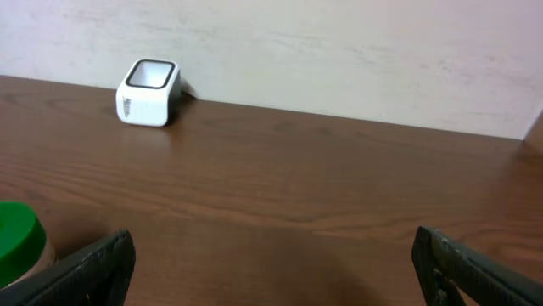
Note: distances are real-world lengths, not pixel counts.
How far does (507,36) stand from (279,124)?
1.473 ft

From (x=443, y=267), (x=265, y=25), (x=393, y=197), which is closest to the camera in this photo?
(x=443, y=267)

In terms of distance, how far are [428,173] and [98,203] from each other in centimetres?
48.0

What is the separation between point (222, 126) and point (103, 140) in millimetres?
196

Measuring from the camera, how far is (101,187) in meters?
0.340

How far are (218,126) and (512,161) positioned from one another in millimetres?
566

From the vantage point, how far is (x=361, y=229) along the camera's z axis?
1.081 ft

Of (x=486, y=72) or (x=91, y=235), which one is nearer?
(x=91, y=235)

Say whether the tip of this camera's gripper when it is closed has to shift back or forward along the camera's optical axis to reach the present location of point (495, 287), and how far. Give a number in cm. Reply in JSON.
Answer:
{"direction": "back", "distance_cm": 3.3}

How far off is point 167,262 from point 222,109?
0.370 m

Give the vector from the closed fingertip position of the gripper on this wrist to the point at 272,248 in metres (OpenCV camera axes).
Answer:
(0.004, 0.067, 0.196)

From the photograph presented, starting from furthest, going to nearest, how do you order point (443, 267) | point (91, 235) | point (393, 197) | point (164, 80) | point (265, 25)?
point (265, 25)
point (164, 80)
point (393, 197)
point (91, 235)
point (443, 267)

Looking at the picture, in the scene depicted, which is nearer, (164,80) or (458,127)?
(164,80)

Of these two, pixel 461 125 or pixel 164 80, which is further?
pixel 461 125

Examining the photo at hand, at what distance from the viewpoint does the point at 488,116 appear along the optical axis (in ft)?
1.916

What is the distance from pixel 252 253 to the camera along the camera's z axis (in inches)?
11.15

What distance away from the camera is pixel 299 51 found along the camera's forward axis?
53.7 cm

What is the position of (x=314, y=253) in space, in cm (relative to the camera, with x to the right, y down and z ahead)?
(4.8, 10.8, 29.2)

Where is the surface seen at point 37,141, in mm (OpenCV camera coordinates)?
(-346, -15, 408)

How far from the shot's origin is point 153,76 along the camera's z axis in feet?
1.598

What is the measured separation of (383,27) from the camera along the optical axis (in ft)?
1.659

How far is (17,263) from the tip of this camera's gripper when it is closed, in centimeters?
18.1

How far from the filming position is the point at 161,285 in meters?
0.244

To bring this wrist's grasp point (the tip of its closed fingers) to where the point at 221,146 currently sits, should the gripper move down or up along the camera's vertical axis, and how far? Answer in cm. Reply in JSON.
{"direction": "up", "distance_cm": 4.3}

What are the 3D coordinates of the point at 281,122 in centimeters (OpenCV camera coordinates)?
(2.5, -5.8, 55.3)

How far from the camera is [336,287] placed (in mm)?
261

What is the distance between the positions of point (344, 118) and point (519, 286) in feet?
1.866
